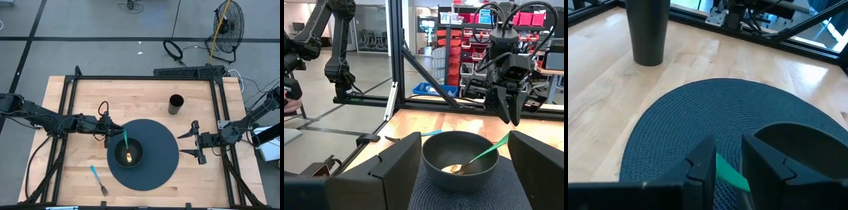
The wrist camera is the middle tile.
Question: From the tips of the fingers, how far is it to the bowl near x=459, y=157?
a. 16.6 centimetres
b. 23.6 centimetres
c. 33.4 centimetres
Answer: c

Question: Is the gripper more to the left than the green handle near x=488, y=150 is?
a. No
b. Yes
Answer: b

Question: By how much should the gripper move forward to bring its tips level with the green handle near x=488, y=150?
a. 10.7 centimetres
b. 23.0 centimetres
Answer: b

